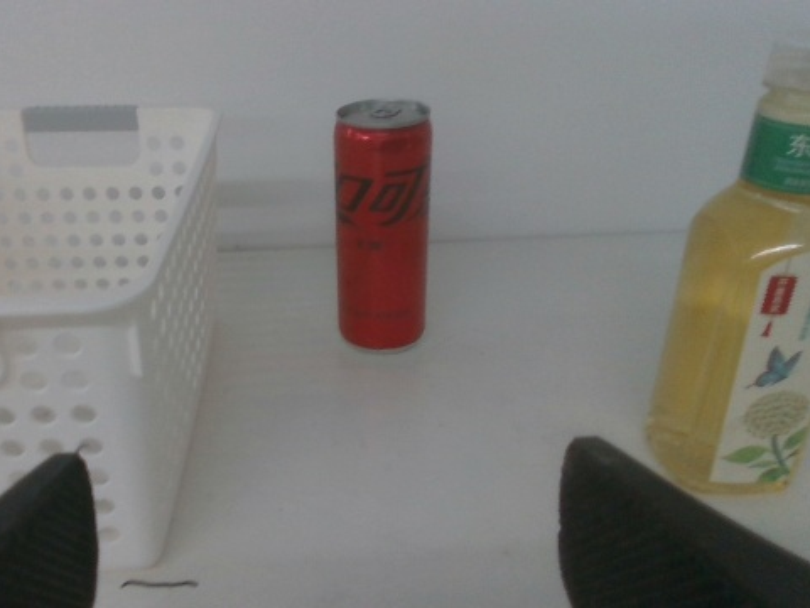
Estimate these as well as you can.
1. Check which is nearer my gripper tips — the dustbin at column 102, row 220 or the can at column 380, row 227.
The can
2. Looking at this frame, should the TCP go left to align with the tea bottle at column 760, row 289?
No
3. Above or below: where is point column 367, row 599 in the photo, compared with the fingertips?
Below
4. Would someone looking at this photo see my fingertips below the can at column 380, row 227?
Yes
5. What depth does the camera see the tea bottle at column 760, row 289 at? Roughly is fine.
30 cm
